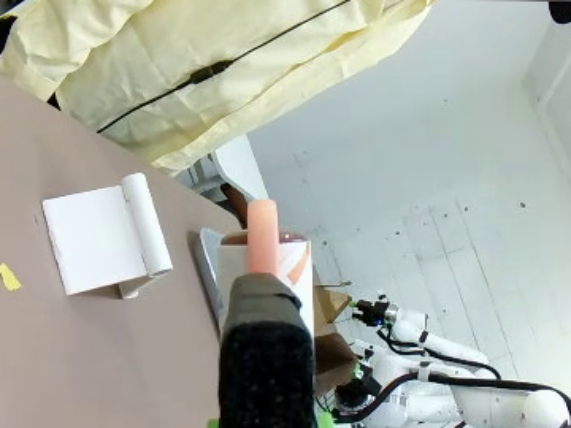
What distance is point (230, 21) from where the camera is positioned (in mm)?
800

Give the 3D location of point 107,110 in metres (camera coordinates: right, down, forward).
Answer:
(-0.275, -0.168, 0.863)

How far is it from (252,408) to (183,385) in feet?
2.11

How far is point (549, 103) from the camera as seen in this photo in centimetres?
377.1

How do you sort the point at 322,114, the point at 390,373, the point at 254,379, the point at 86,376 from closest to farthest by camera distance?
1. the point at 254,379
2. the point at 86,376
3. the point at 390,373
4. the point at 322,114

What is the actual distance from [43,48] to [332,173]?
141.24 inches

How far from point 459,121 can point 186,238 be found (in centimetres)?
358.4

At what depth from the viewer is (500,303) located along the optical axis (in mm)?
3760

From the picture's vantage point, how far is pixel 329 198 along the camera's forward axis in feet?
13.75

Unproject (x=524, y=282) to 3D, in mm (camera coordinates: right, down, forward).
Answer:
(1671, 438, 3758)

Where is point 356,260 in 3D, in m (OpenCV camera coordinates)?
(0.503, 0.325, 4.042)

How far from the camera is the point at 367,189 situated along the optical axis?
415.2cm

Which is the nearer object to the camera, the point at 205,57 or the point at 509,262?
the point at 205,57

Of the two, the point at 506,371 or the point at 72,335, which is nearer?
the point at 72,335

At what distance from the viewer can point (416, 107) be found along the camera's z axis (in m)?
4.15

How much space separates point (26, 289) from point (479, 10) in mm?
3348

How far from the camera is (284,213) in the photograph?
4.23 meters

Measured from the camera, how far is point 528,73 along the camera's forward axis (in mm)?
3912

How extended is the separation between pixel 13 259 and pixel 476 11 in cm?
334.0

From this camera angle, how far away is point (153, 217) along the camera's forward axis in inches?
22.78

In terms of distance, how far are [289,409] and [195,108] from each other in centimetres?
82.8

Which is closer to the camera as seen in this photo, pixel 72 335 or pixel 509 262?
pixel 72 335

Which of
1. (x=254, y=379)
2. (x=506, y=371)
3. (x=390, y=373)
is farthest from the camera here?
(x=506, y=371)
